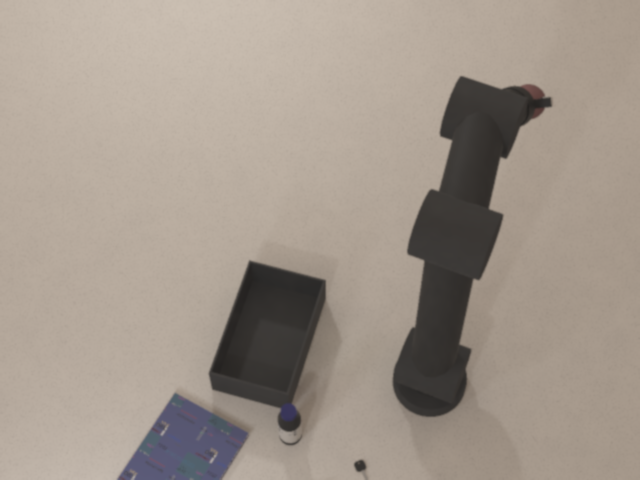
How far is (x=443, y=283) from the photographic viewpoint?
2.07m

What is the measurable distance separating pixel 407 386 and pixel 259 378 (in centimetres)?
29.1

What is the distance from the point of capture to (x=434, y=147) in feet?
9.14

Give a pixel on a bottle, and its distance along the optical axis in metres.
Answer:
(289, 425), 2.385 metres

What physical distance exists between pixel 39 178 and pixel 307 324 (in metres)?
0.67

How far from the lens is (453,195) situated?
2009mm

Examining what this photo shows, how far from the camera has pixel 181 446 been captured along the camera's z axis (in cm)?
245.5

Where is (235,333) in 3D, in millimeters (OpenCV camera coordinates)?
(-169, 187, 2579)

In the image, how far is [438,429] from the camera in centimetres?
248.2

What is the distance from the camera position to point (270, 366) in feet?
8.35

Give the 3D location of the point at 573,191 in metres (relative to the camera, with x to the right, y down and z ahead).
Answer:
(0.536, -0.102, 2.731)

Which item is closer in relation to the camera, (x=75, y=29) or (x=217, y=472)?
(x=217, y=472)

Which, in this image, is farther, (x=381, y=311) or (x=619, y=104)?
(x=619, y=104)

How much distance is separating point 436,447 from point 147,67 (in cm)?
108.0

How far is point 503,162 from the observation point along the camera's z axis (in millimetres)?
2767

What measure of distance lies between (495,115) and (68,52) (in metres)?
1.19

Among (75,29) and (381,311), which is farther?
(75,29)

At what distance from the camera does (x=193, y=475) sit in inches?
95.58
